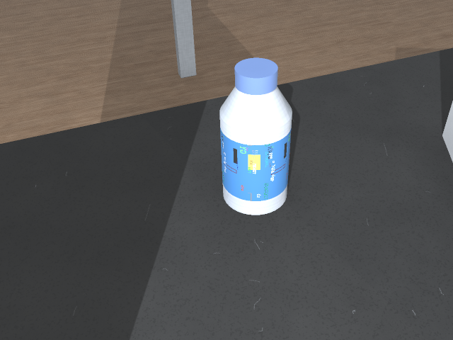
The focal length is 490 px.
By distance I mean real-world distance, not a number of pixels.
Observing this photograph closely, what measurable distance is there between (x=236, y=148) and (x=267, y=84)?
53 millimetres

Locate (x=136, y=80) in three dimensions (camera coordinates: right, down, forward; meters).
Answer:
(-0.358, -0.358, 1.976)

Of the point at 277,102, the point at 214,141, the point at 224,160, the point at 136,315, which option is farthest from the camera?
the point at 214,141

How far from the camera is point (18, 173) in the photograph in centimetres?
44.5

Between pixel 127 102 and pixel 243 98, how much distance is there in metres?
1.56

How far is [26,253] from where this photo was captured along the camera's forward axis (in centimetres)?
37.0

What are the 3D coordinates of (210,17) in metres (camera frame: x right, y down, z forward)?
(-0.079, -0.757, 2.455)

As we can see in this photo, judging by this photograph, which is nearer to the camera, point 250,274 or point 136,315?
point 136,315

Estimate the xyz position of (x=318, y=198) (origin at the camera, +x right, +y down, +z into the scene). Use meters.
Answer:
(0.076, 0.024, 0.408)

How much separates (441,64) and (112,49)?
1839 millimetres

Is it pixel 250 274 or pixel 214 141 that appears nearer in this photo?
pixel 250 274

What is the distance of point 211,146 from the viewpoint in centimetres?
46.8

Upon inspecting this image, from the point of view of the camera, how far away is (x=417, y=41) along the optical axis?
217.9 centimetres

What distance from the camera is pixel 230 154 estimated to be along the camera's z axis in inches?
14.47

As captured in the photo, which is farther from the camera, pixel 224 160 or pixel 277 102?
pixel 224 160

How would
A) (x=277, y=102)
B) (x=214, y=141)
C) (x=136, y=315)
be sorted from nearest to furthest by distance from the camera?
(x=136, y=315), (x=277, y=102), (x=214, y=141)

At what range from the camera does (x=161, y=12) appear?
252.3 centimetres

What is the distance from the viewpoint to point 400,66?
0.58m

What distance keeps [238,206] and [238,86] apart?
10.1 centimetres

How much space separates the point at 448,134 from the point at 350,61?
167.4 centimetres

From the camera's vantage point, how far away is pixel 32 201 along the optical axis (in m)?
0.41

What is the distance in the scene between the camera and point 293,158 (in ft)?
1.48

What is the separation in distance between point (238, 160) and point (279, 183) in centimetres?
4.2
